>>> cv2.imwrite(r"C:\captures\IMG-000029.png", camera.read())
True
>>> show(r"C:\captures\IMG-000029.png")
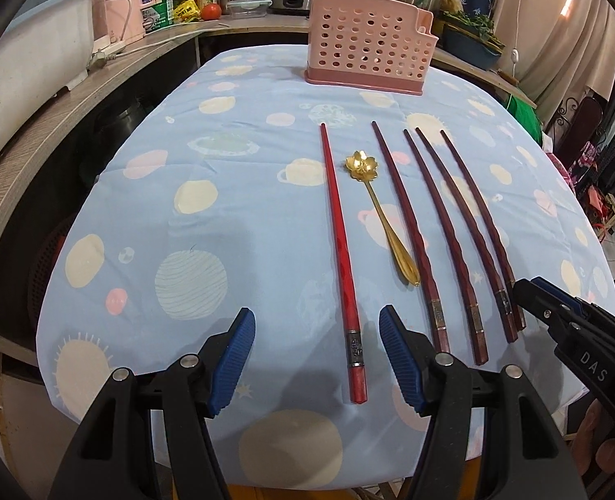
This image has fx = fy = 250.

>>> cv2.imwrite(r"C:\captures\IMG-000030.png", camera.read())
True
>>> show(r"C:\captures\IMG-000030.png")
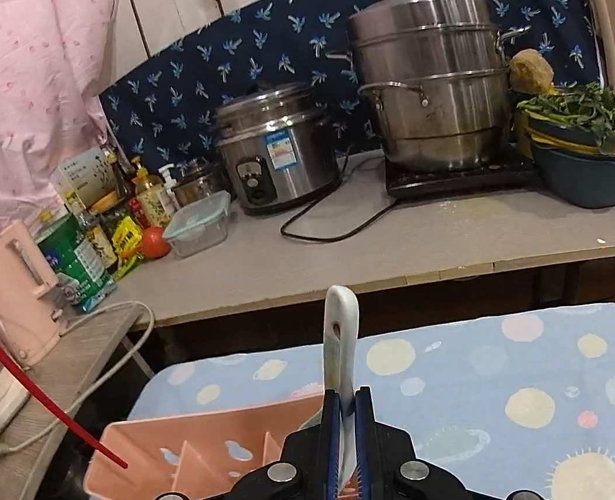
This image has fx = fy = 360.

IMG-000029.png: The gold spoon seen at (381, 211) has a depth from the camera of 0.18 m.
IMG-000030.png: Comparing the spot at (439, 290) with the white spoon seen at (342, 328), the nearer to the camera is the white spoon seen at (342, 328).
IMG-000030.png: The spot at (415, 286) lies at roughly 0.50 m from the camera.
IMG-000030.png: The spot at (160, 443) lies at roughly 0.21 m from the camera.
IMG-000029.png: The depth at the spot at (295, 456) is 0.10 m.
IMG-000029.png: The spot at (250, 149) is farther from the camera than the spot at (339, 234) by 0.04 m.
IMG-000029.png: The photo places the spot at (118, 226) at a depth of 0.16 m.
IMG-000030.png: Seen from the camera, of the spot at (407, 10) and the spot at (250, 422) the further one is the spot at (407, 10).
